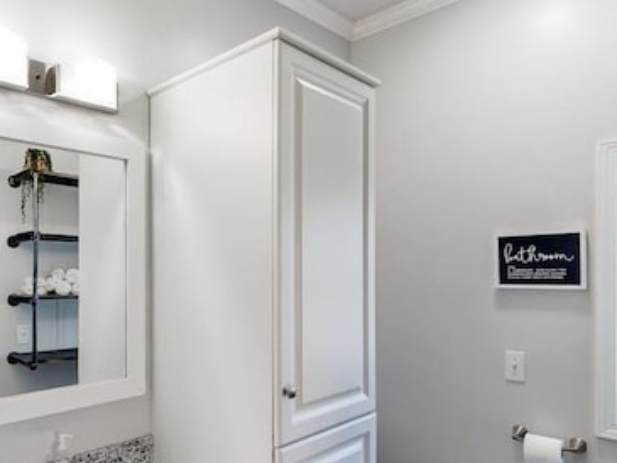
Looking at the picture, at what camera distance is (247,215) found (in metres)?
1.35

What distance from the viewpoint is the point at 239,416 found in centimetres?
134

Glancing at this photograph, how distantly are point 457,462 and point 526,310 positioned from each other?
0.70 metres

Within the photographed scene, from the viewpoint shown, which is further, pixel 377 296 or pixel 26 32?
pixel 377 296

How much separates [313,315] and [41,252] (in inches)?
31.9

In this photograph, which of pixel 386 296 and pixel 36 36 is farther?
pixel 386 296

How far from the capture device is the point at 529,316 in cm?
204

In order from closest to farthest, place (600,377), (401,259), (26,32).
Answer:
(26,32), (600,377), (401,259)

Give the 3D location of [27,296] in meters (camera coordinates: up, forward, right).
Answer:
(-0.19, 1.32, -0.81)

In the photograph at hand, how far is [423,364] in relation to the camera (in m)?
2.26

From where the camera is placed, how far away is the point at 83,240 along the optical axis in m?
1.46

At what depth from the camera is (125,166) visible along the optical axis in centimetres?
157

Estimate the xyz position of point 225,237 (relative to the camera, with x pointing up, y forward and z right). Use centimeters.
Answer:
(-2, 140, -24)

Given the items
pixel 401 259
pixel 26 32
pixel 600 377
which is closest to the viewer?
pixel 26 32

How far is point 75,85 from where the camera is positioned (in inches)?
56.1

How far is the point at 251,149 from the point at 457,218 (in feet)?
3.86

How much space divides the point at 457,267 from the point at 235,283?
118 centimetres

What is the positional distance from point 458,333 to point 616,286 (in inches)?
22.5

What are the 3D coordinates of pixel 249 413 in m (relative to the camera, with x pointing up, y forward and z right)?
(-0.50, 1.32, -0.16)

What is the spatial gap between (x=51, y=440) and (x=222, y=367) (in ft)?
1.80

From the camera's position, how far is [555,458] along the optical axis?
1.86m

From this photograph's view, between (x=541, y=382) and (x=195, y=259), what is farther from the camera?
(x=541, y=382)

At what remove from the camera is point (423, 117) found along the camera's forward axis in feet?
7.72
